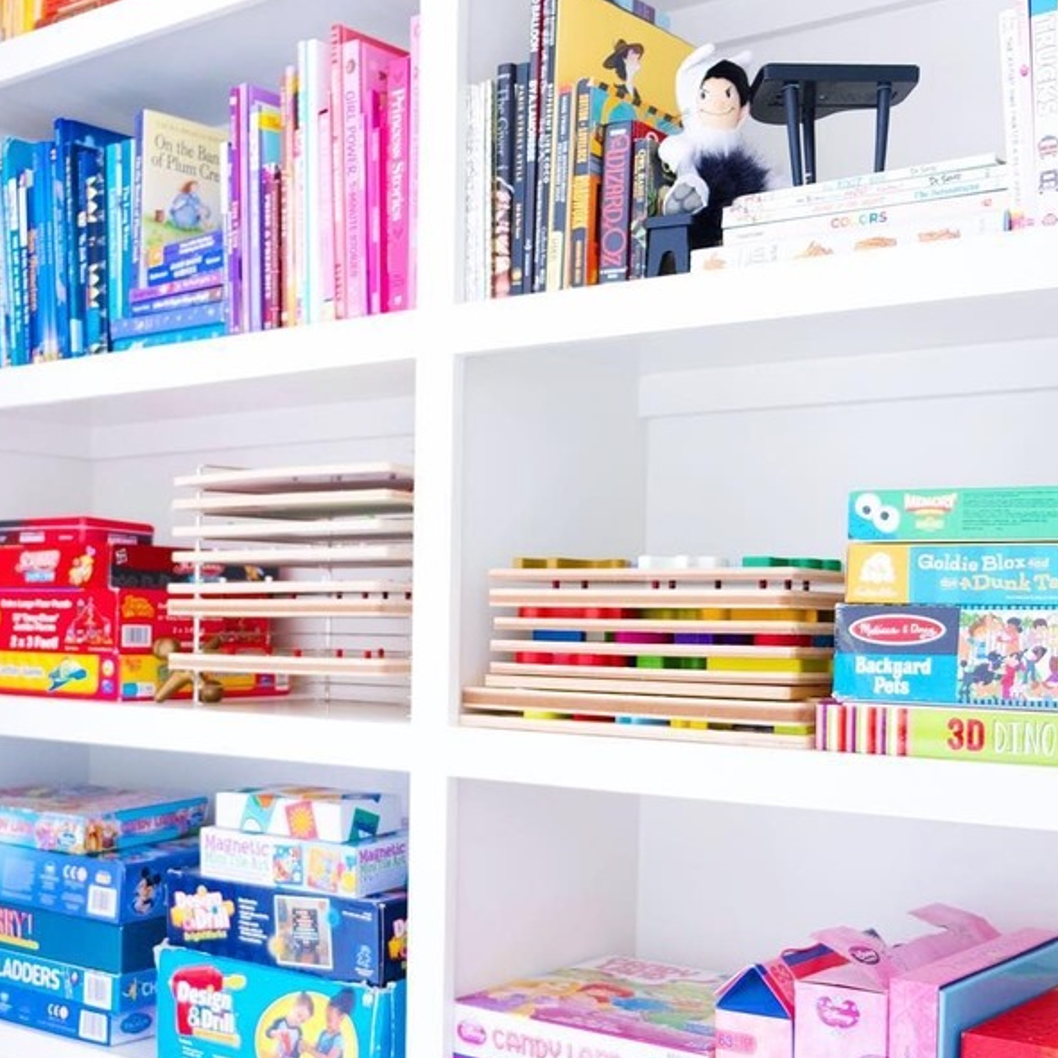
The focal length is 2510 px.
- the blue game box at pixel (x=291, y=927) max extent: 26 cm.
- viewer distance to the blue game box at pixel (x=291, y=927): 266 cm.
